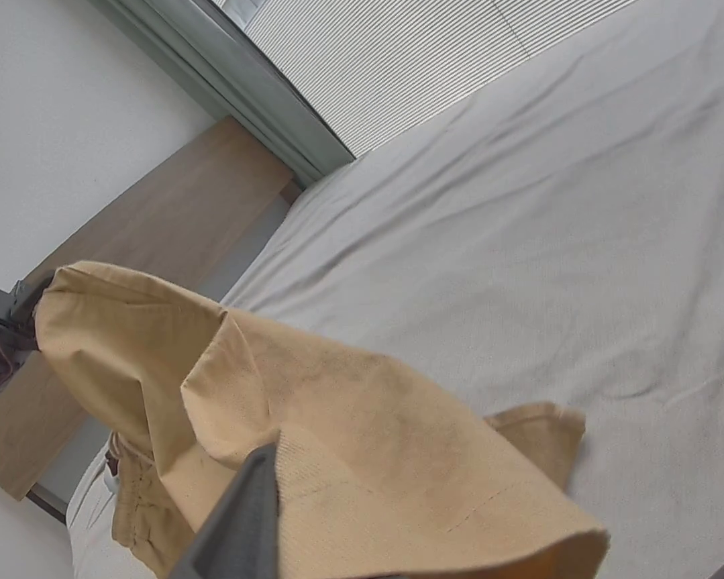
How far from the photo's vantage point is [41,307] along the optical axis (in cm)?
21.6

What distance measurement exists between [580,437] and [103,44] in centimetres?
180.3

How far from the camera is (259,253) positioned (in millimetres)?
1266

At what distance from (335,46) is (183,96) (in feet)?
2.287

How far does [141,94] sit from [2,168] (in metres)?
0.635

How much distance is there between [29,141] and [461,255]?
1.339 meters

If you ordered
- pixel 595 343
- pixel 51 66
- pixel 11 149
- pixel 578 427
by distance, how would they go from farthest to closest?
pixel 51 66 → pixel 11 149 → pixel 595 343 → pixel 578 427

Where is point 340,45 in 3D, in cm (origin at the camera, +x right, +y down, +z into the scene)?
(-4.2, -87.1, 108.7)

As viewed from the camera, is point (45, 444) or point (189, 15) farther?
point (189, 15)

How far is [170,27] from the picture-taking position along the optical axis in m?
0.994

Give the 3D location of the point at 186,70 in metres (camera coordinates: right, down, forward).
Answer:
(-0.689, -0.910, 1.141)

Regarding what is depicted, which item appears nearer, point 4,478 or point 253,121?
point 4,478

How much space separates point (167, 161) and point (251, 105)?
408 mm

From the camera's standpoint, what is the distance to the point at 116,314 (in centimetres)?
21.5

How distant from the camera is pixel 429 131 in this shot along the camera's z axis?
0.919m

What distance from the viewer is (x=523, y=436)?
8.31 inches

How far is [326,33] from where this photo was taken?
3.492 feet

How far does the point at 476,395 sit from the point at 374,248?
369 millimetres

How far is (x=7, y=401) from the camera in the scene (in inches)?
22.56

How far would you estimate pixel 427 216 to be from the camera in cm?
57.1

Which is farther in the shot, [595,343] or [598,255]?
[598,255]

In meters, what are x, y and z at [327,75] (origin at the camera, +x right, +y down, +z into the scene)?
(-0.104, -0.812, 1.184)

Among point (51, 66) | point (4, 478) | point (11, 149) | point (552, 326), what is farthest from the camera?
point (51, 66)
